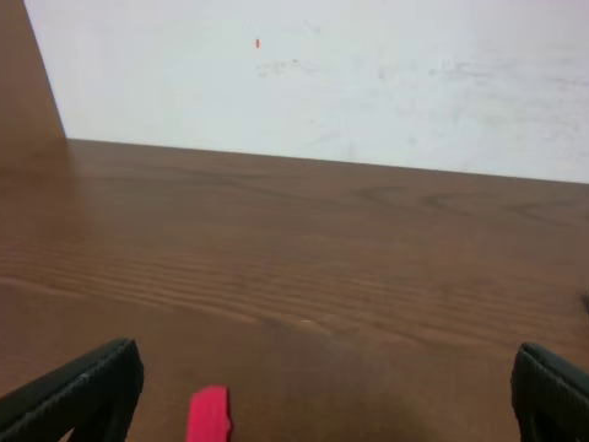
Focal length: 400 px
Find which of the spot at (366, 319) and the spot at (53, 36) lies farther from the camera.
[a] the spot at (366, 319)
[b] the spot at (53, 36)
b
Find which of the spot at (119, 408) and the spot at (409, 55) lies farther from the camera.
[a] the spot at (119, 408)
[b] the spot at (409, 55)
b
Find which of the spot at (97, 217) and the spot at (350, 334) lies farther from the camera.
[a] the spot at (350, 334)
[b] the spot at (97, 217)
b
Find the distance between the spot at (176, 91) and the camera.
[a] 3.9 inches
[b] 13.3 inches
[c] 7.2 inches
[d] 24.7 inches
d
